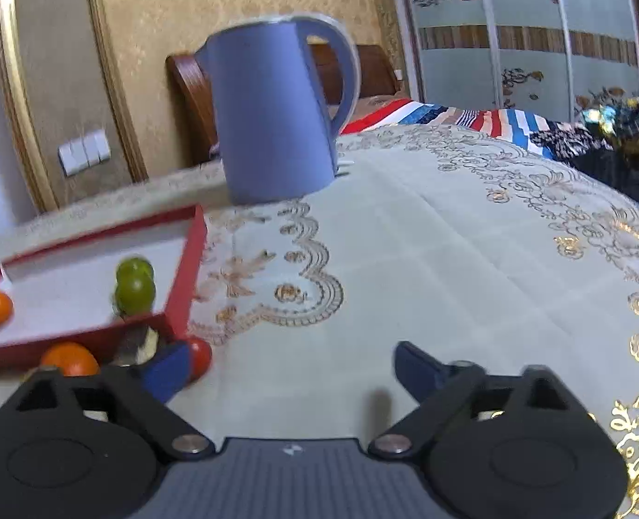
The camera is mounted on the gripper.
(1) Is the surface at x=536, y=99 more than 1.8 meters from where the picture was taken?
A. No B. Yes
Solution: B
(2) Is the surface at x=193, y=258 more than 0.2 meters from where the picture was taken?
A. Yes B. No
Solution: A
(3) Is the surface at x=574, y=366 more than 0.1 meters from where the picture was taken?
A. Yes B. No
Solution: A
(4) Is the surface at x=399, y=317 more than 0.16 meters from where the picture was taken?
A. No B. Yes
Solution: B
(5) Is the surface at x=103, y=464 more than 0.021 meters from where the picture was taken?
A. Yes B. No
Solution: A
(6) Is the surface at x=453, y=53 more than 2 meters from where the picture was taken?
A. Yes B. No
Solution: A
